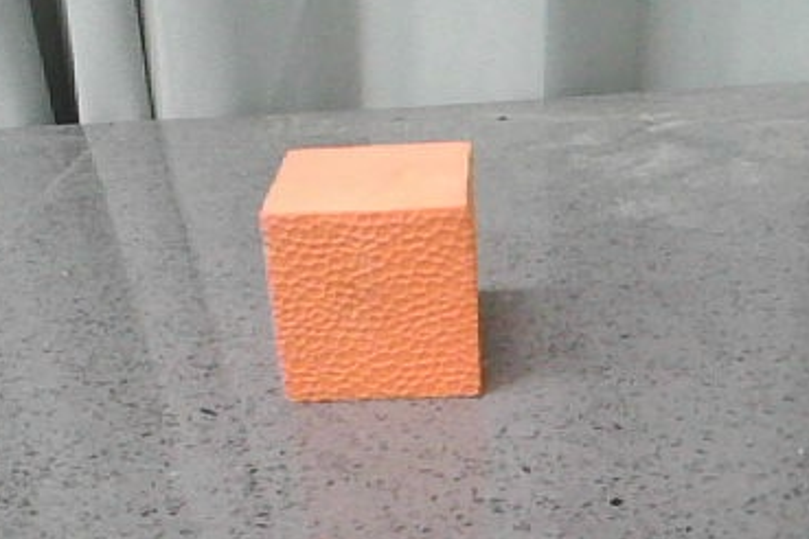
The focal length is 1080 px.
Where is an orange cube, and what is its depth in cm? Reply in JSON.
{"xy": [373, 270], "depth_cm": 30.1}
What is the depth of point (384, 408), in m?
0.318
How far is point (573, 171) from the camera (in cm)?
50.7
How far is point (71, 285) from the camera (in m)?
0.419
